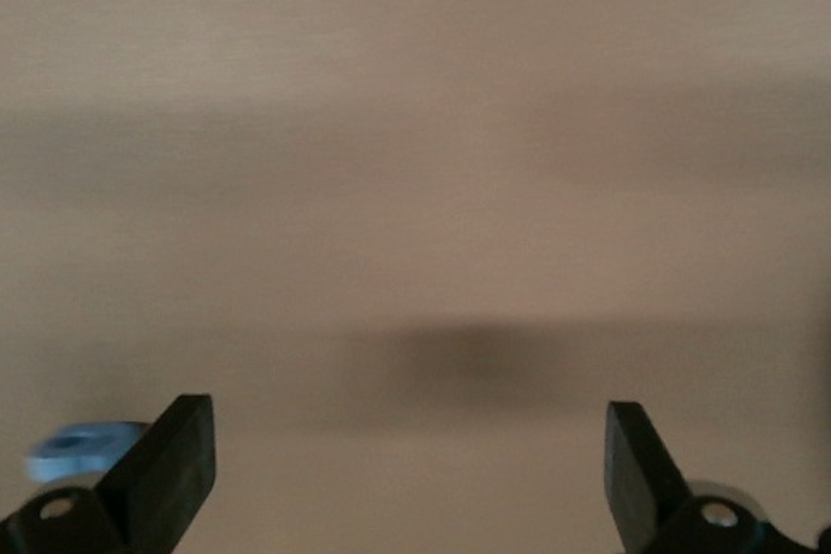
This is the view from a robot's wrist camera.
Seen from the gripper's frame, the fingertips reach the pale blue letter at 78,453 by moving 11.1 centimetres left, 3.1 centimetres down and 4.7 centimetres forward.
